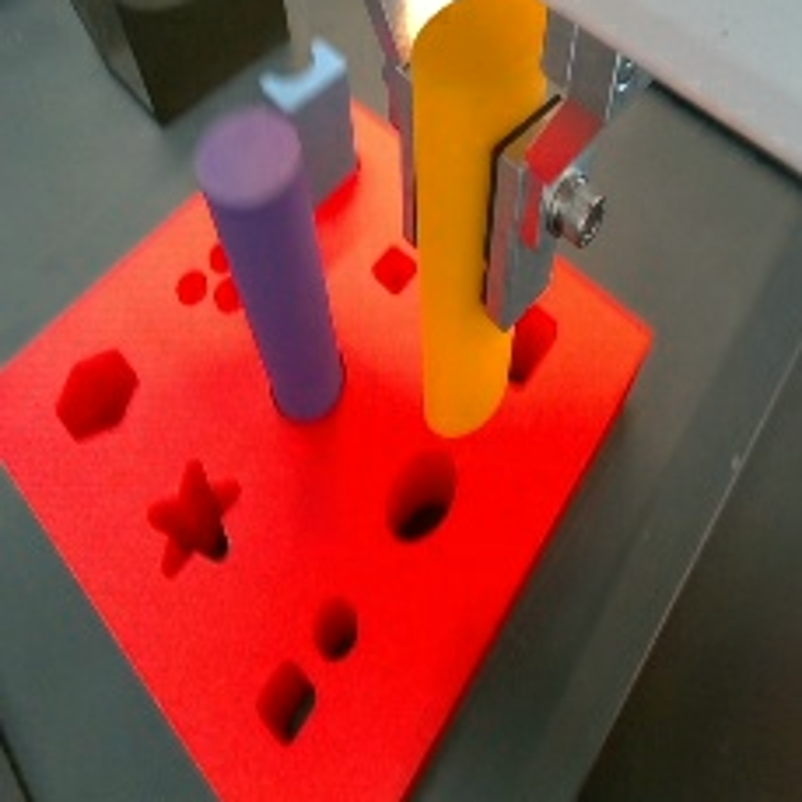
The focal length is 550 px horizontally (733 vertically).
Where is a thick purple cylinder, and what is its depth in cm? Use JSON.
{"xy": [250, 173], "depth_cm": 16.8}
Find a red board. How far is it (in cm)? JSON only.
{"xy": [309, 607], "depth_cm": 21.3}
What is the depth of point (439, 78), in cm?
10.9
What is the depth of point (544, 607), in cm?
26.1
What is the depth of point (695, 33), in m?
0.062
